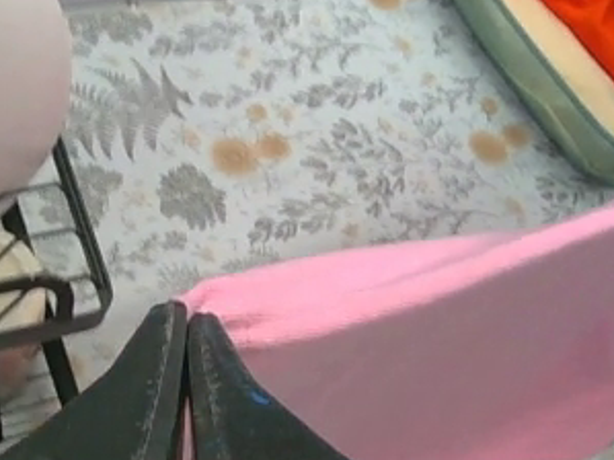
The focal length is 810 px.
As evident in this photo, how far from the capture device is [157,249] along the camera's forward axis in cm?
62.0

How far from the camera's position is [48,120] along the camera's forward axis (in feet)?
1.012

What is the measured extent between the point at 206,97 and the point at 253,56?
75 millimetres

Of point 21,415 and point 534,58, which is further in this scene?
point 534,58

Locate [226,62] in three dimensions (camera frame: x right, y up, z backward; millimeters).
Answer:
(-75, 155, -746)

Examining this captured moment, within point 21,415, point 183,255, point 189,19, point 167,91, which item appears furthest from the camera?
point 189,19

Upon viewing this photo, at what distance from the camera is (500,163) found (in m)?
0.803

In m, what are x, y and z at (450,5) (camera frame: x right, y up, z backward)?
(0.153, 0.244, -0.903)

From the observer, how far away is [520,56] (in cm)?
81.7

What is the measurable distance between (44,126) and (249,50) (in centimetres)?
47.7

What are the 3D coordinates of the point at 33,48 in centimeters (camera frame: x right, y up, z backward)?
(-9.8, 6.5, -27.9)

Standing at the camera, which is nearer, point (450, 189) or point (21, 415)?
point (21, 415)

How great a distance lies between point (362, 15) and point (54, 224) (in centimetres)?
41.1

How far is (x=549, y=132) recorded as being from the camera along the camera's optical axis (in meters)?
0.830

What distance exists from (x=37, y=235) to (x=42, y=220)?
1.4 centimetres

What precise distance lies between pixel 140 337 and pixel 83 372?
0.452m

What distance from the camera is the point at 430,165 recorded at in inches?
30.30

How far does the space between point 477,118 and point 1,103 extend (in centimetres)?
61.1

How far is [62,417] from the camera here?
0.090 meters

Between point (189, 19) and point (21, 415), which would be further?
point (189, 19)

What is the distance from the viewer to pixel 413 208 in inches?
28.93

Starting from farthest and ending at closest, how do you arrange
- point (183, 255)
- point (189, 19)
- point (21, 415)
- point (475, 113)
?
1. point (475, 113)
2. point (189, 19)
3. point (183, 255)
4. point (21, 415)

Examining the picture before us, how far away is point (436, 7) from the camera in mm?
892
